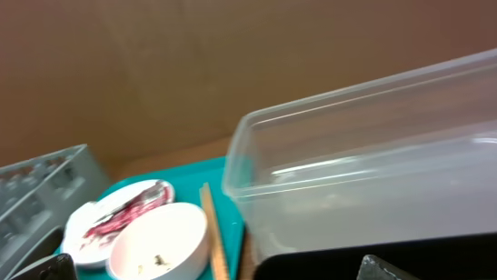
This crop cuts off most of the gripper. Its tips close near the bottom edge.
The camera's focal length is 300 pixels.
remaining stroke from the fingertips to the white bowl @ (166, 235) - 9.4 in.
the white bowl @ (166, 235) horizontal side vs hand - Left.
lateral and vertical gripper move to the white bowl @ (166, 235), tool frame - 2.6 in to the left, 6.9 in down.
